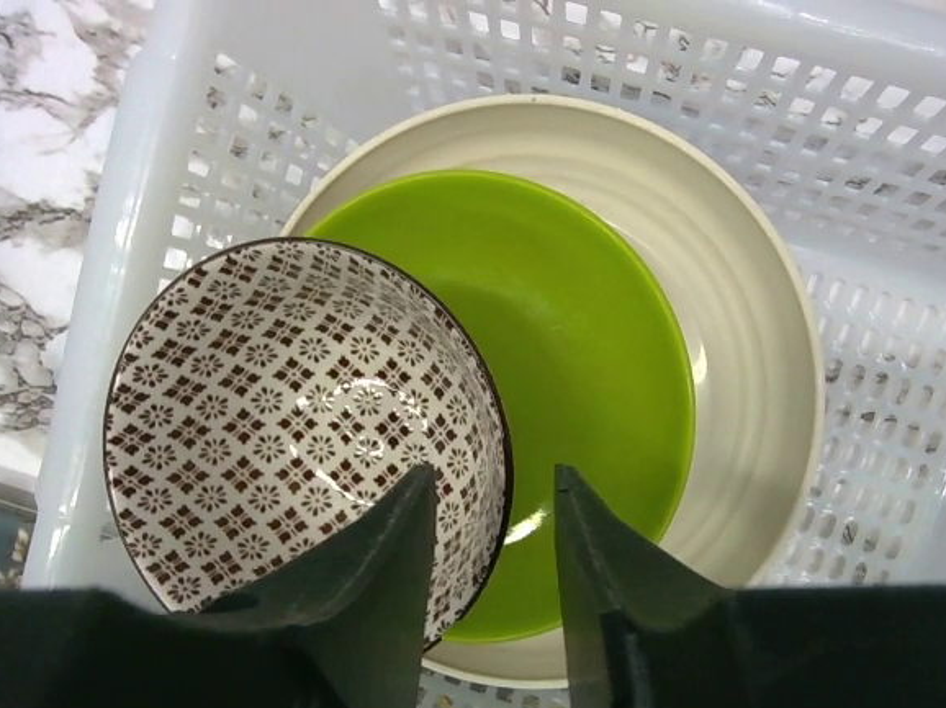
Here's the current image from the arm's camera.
If I flick the patterned bowl at (292, 375) sideways toward whichever left-or-right border of the image is closest, does it go right or left?

left

Dragging the patterned bowl at (292, 375) to the right in the image: toward the centre or away from the centre?

toward the centre

